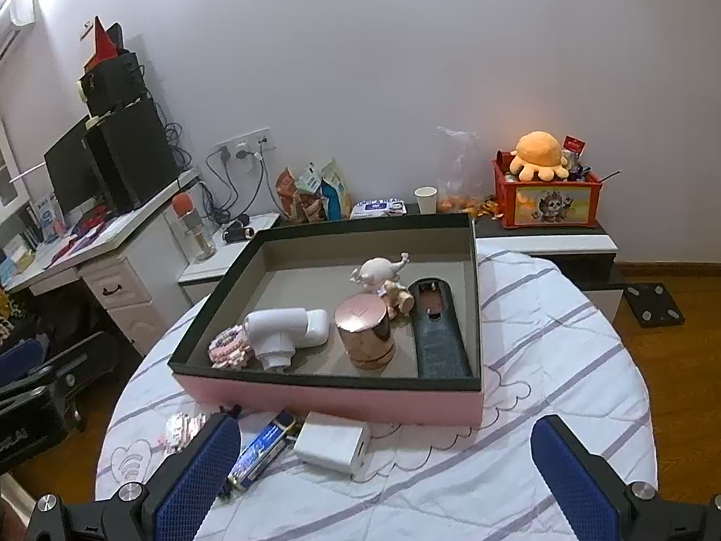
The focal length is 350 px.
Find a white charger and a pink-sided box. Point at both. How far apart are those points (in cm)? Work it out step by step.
White charger: pixel (333, 442), depth ≈ 25.2 cm
Pink-sided box: pixel (333, 397), depth ≈ 26.1 cm
Gap across the image ≈ 3.3 cm
Depth gap = 26.1 − 25.2 = 0.9 cm
Distance = √(gap across the image² + depth gap²) = √(3.3² + 0.9²) = 3.4 cm
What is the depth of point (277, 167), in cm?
119.8
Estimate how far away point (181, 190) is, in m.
1.123
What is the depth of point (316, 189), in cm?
113.1
